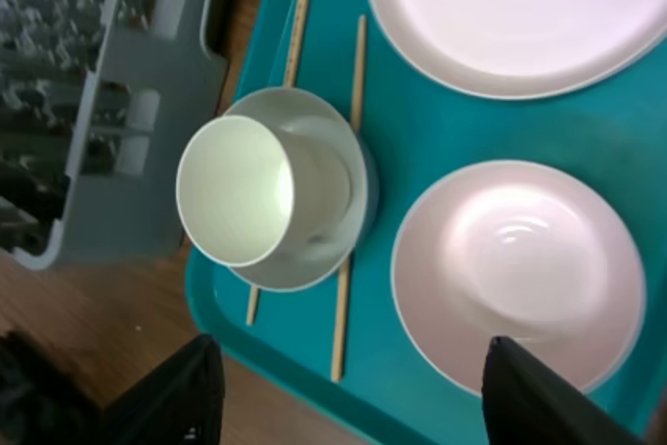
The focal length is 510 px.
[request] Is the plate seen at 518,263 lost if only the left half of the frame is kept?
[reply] Yes
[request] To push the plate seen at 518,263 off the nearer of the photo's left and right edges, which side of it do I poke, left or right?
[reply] Left
